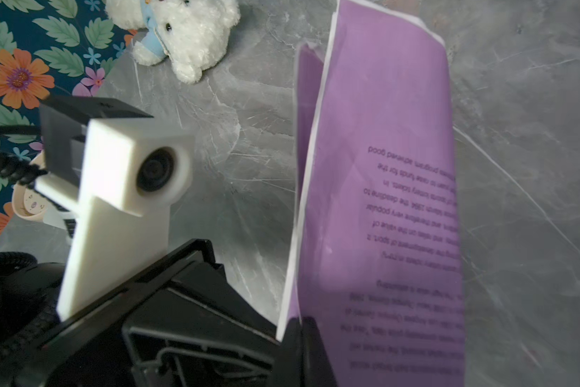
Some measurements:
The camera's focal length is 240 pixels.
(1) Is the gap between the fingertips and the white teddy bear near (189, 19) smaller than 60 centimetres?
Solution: Yes
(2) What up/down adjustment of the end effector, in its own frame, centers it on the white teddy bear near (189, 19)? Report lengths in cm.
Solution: Shift 15.3 centimetres up.
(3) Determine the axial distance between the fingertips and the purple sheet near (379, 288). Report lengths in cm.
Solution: Roughly 1.3 centimetres ahead of the tips.
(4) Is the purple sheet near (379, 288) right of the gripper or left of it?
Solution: The purple sheet near (379, 288)? right.
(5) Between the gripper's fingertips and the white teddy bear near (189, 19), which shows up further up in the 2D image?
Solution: The white teddy bear near (189, 19) is further up in the 2D image.
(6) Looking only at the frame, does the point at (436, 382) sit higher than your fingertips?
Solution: No.
